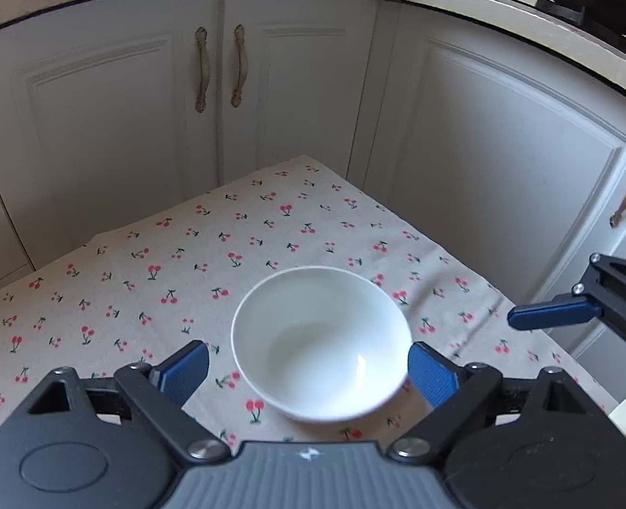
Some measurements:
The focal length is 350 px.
I want to know how far the bowl at (320,342) is from the camera. Report lengths in millimetres. A rough figure will do. Tell me briefly.
Looks like 255 mm.
Estimate the distance between the camera and the white cabinets at (491,144). Report lengths in millimetres. A rough figure will do. Tell me briefly.
Maybe 588 mm.
Given the surface at (428,31) and the cherry-print tablecloth at (125,276), return the one closer to the camera. Tell me briefly.
That's the cherry-print tablecloth at (125,276).
